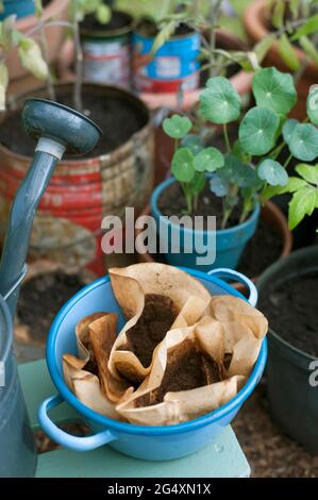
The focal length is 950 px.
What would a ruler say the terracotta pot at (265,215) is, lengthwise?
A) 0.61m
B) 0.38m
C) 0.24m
C)
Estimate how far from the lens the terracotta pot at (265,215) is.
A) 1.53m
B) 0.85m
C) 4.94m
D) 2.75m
A)
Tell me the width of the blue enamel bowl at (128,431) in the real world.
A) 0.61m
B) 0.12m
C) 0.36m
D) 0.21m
D)
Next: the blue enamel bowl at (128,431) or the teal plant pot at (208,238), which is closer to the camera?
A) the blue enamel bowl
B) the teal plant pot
A)
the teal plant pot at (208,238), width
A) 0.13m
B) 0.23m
A)
